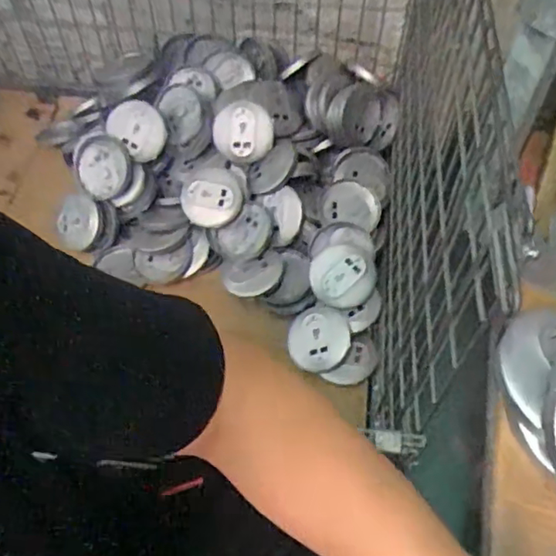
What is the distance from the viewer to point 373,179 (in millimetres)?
1238

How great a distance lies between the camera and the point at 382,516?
0.349m

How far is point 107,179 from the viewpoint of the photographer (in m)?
1.161

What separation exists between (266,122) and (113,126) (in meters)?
0.308

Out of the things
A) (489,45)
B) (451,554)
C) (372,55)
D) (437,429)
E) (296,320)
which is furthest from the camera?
(372,55)

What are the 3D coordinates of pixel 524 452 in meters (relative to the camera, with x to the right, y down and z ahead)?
(0.194, 0.137, 0.454)

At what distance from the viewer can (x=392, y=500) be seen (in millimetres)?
350

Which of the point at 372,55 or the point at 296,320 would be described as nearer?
the point at 296,320

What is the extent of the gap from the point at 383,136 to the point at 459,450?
0.747 meters

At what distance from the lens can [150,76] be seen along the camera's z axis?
1222 millimetres

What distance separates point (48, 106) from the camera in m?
1.365

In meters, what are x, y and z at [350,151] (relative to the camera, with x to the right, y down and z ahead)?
(0.160, -0.276, 1.263)

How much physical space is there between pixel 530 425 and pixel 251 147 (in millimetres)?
872

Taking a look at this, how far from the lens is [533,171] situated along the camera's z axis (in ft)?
4.614

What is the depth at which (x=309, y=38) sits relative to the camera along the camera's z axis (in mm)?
1348

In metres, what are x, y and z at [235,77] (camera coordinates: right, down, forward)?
(-0.090, -0.421, 1.214)

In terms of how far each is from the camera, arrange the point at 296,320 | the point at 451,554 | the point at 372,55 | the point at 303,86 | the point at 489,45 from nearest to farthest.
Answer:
the point at 451,554, the point at 489,45, the point at 296,320, the point at 303,86, the point at 372,55

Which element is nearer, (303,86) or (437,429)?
(437,429)

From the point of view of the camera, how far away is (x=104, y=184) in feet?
3.812

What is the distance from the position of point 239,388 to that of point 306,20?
3.745 ft

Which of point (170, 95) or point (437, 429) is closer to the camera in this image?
point (437, 429)

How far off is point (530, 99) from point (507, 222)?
0.276 m

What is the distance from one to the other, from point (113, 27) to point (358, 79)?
1.794 feet
